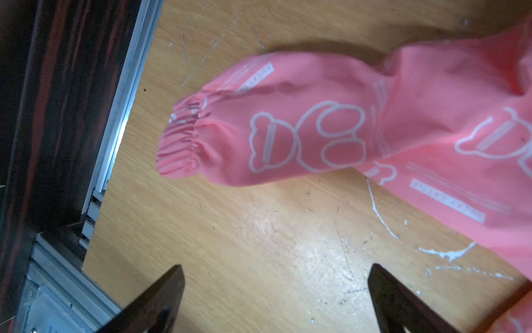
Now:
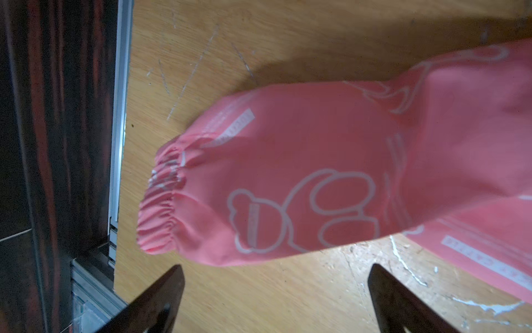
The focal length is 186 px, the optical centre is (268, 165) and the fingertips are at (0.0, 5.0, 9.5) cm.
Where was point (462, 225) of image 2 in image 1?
[423, 169]
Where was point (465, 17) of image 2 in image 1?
[424, 26]
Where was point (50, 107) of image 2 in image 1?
[61, 63]
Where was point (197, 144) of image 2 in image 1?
[219, 93]
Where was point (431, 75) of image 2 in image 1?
[403, 50]
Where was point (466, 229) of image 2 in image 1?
[426, 172]
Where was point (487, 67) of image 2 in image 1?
[438, 47]
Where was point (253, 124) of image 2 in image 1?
[271, 75]
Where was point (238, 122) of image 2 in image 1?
[259, 74]
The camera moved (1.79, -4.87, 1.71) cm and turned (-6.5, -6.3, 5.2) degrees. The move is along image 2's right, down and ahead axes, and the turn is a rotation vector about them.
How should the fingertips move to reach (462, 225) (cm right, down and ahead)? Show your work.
Same point in image 1: (423, 169)
Lens distortion: small
Without the rotation = (423, 169) rotated by (6.5, 6.3, -5.2) degrees = (462, 130)
Parallax in y = 130 − 225 = -95 px
Pixels from centre = 130 − 165 = -35 px
Depth = (focal length × move down − pixels from centre × move ahead) ÷ parallax = (186 × (-4.87) − (-35) × 1.71) ÷ (-95) = (-905.82 − (-59.85)) ÷ (-95) = -845.97 ÷ (-95) = 8.9 cm
Right of the camera ≈ 9.3 cm
Down from the camera ≈ 2.7 cm
From the fingertips = (right, down, depth) − fingertips = (9.3, 2.7, 8.9) − (0.0, 5.0, 9.5) = (9.3, -2.3, -0.6) cm
Is that point where the fingertips would close? no
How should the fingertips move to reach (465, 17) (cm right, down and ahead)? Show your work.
Same point in image 1: (424, 26)
Lens distortion: small
Without the rotation = (424, 26) rotated by (6.5, 6.3, -5.2) degrees = (466, -48)
Parallax in y = -48 − 17 = -65 px
Pixels from centre = -48 − 165 = -213 px
Depth = (focal length × move down − pixels from centre × move ahead) ÷ parallax = (186 × (-4.87) − (-213) × 1.71) ÷ (-65) = (-905.82 − (-364.23)) ÷ (-65) = -541.59 ÷ (-65) = 8.3 cm
Right of the camera ≈ 8.9 cm
Down from the camera ≈ -6.2 cm
From the fingertips = (right, down, depth) − fingertips = (8.9, -6.2, 8.3) − (0.0, 5.0, 9.5) = (8.9, -11.2, -1.2) cm
Is that point where the fingertips would close? no
